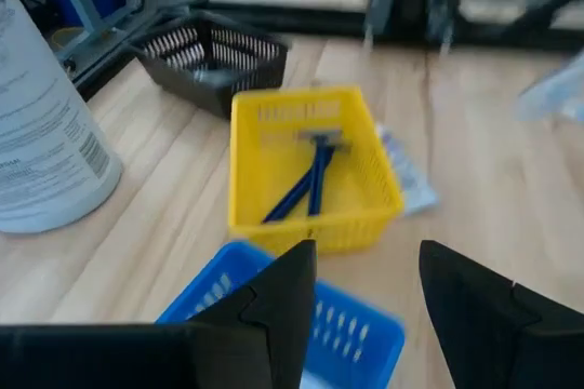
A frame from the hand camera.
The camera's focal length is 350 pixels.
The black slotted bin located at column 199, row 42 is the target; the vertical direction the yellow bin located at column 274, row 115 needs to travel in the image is up.
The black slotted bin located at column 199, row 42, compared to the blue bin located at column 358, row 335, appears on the left side in the image.
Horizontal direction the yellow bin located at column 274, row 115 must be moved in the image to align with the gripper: right.
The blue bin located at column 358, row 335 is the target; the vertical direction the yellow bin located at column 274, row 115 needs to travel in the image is down.
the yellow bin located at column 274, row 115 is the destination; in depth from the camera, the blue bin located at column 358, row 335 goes farther
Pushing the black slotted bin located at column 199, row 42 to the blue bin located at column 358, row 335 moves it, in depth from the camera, closer
